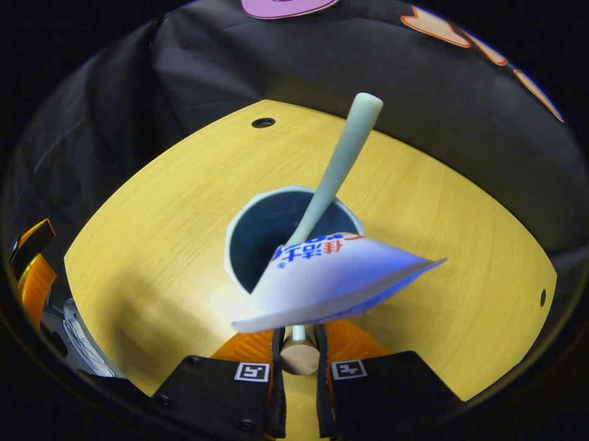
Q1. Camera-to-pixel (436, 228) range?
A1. 26.3cm.

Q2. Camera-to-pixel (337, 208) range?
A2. 11.6cm.

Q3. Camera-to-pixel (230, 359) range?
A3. 6.2cm.

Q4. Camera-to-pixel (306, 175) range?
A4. 33.8cm.

